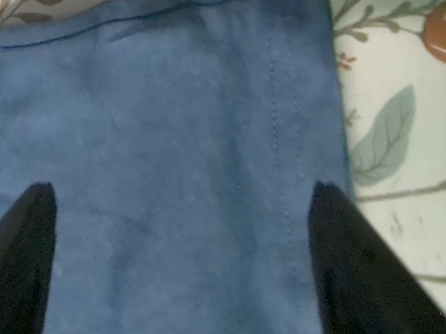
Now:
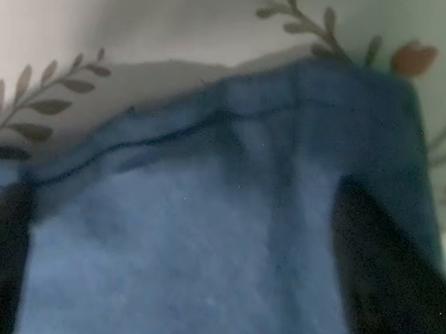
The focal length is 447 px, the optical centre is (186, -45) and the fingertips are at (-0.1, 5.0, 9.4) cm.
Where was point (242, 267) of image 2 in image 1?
[199, 114]
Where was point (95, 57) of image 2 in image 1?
out of view
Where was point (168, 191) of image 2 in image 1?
[148, 56]
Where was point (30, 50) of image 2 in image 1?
out of view
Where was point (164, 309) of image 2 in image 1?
[135, 157]
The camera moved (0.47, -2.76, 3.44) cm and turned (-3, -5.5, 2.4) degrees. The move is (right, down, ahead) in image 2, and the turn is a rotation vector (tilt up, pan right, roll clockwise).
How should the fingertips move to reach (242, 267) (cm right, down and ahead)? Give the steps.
In image 1: (199, 114)
Lens distortion: small
Corrected for the turn = (199, 114) rotated by (3, 5.5, -2.4) degrees = (248, 88)
Shift in y = 88 - 267 = -179 px
Pixels from centre = 88 - (-45) = 133 px
Depth = (focal length * move down - pixels from centre * move ahead) / shift = (447 * (-2.76) - 133 * 3.44) / (-179) = (-1233.72 - 457.52) / (-179) = -1691.24 / (-179) = 9.4 cm
Right of the camera: about 1.2 cm
Down from the camera: about 6.2 cm
From the fingertips = (right, down, depth) - fingertips = (1.2, 6.2, 9.4) - (-0.1, 5.0, 9.4) = (1.3, 1.2, 0.0) cm
Would closing now pinch that exact spot? maybe
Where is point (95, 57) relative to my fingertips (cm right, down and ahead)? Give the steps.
In image 1: out of view, so can't triangulate
Depth by eye: about 10.4 cm
Right of the camera: about -2.1 cm
Down from the camera: about 2.2 cm
From the fingertips = (right, down, depth) - fingertips = (-2.1, 2.2, 10.4) - (-0.1, 5.0, 9.4) = (-2.0, -2.8, 1.0) cm
Would closing now pinch that exact spot? no
